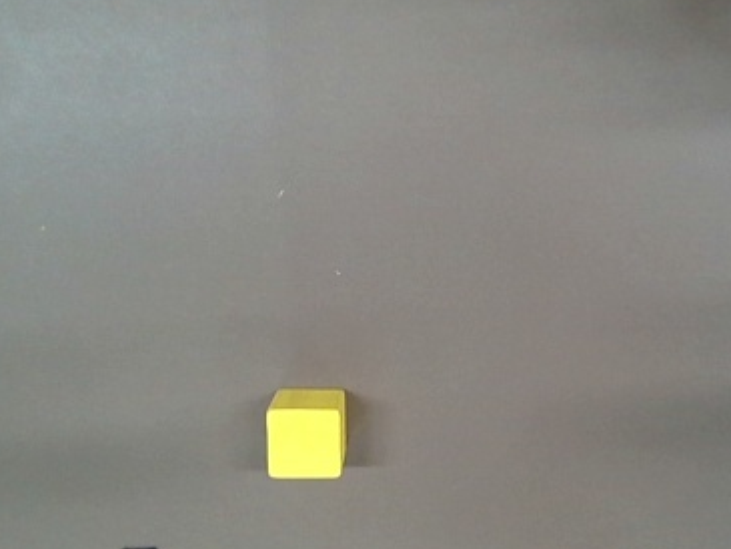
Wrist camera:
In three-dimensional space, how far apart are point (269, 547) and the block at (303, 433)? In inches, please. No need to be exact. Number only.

5

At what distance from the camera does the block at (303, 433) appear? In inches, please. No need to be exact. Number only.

21

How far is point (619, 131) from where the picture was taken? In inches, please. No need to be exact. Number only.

20

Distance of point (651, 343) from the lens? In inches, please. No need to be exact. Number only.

21

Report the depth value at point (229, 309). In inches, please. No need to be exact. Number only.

22

